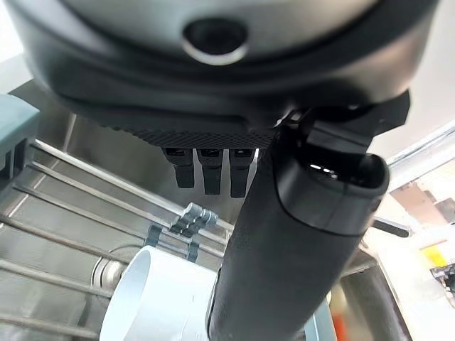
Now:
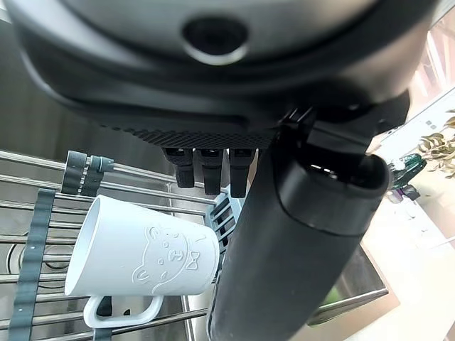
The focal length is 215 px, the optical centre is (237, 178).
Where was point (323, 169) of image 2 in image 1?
on the gripper
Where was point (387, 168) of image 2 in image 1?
on the gripper
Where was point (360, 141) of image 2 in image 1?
on the gripper
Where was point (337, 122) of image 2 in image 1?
on the gripper
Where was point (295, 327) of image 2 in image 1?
on the gripper
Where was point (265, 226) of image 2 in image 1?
on the gripper
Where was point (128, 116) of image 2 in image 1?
on the gripper
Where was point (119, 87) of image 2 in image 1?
on the gripper
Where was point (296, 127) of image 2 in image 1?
on the gripper
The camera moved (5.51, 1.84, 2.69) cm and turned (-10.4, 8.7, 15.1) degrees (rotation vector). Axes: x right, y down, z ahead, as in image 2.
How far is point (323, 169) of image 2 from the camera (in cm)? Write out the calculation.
Same point in image 1: it moves with the camera, so can't triangulate
Estimated depth: about 5.8 cm
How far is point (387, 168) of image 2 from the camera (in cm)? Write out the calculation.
Same point in image 1: it moves with the camera, so can't triangulate
Estimated depth: about 6.4 cm
